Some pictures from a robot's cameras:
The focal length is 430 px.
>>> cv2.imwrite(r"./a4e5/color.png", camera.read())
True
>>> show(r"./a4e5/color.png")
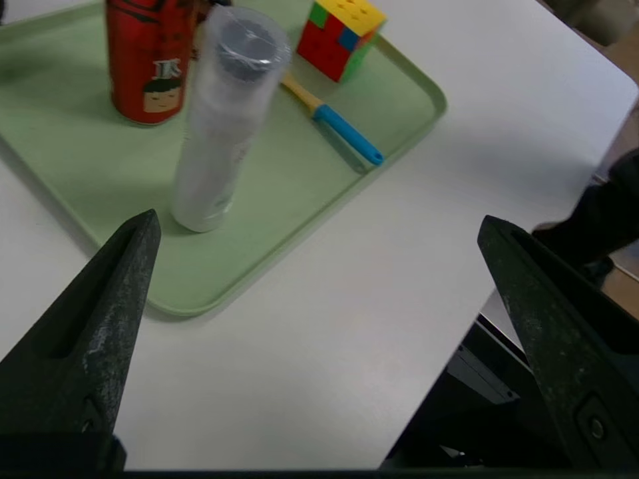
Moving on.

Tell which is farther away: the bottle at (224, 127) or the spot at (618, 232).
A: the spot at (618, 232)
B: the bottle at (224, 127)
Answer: A
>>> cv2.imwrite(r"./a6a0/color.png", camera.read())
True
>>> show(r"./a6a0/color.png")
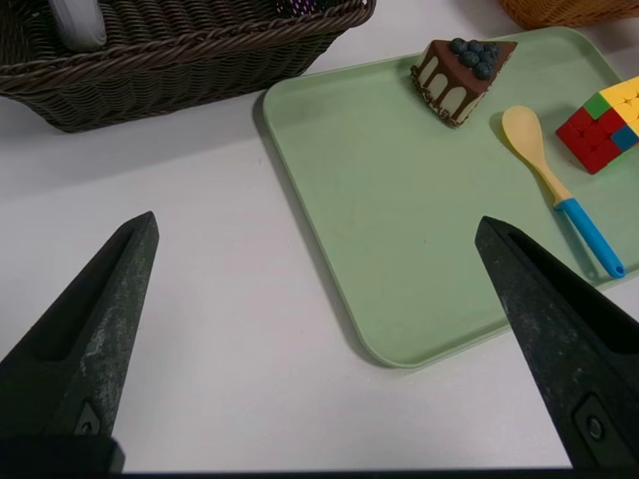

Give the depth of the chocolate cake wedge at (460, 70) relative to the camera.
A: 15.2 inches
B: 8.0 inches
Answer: A
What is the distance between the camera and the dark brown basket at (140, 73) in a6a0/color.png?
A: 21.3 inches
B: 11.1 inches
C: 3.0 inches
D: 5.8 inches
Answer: B
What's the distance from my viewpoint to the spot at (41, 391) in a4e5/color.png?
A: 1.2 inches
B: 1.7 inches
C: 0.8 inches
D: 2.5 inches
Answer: D
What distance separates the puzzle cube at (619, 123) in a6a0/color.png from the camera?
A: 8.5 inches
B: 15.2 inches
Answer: B
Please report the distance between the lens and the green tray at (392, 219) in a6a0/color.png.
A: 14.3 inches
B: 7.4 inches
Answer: A
